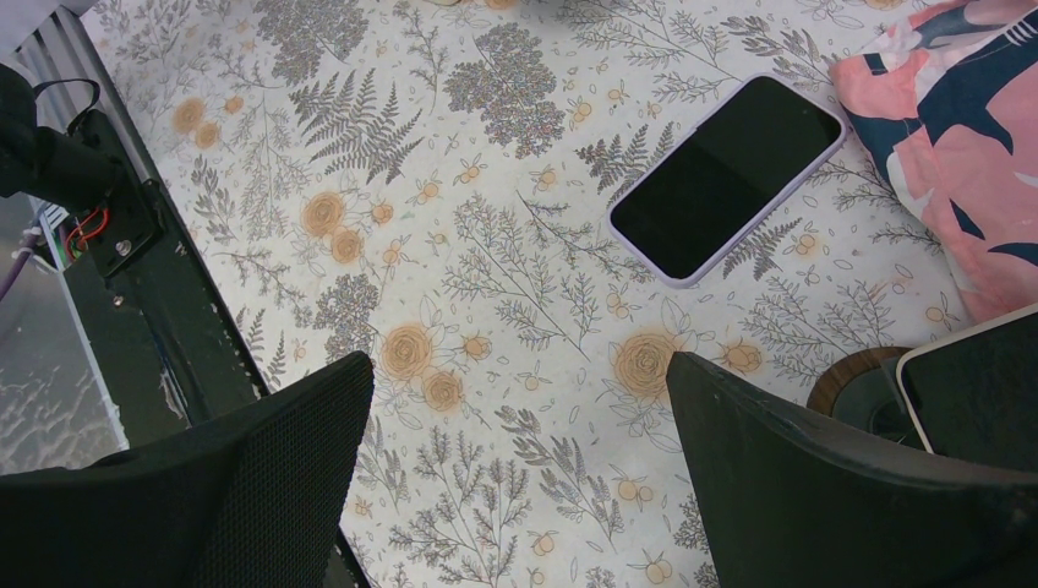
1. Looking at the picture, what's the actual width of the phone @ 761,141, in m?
About 0.075 m.
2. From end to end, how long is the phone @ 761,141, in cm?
About 15.0 cm.
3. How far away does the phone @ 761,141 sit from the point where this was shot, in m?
About 0.340 m.
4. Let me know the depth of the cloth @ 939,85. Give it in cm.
About 29.6 cm.
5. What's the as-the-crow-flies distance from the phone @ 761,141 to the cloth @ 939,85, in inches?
About 3.7 in.
